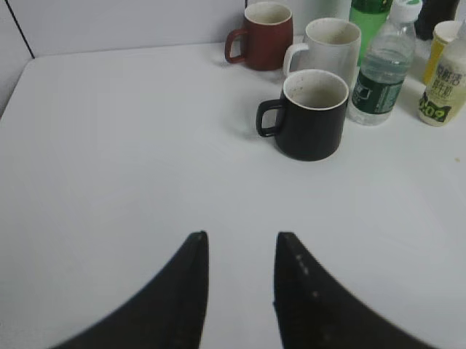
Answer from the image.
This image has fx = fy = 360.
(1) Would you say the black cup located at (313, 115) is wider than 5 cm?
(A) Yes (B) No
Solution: A
